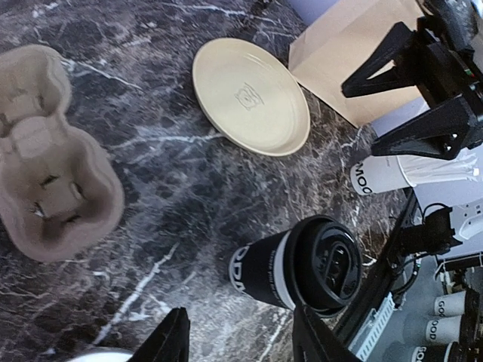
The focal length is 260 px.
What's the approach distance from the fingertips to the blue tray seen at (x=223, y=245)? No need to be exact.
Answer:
I can't see the blue tray here.
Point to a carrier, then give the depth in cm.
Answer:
(x=53, y=196), 20 cm
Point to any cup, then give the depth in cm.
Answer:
(x=298, y=264), 18 cm
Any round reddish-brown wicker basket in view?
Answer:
No
